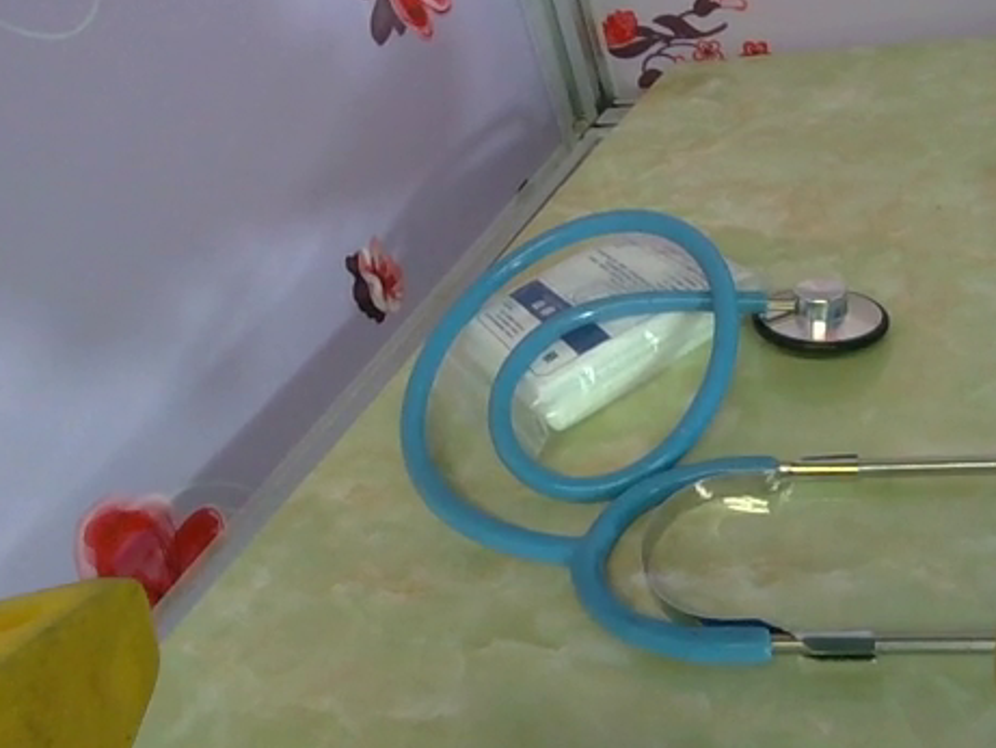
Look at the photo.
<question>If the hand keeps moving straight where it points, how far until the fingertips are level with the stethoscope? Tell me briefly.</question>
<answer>Close to 18.3 cm.</answer>
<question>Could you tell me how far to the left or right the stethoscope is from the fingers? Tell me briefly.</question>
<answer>8.1 cm right, approximately.</answer>
